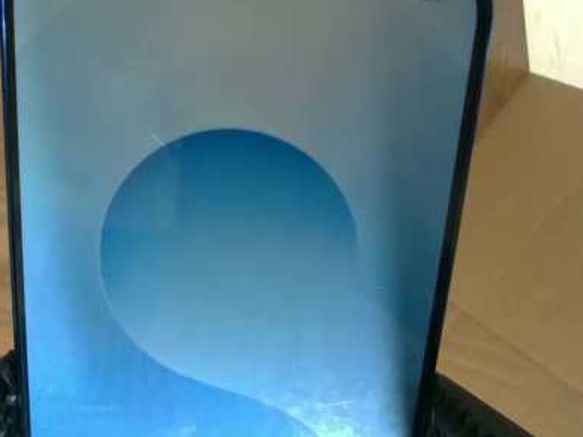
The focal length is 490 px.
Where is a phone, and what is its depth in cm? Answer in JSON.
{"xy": [242, 93], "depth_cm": 7.2}
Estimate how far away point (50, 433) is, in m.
0.09
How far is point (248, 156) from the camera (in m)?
0.07
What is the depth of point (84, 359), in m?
0.09
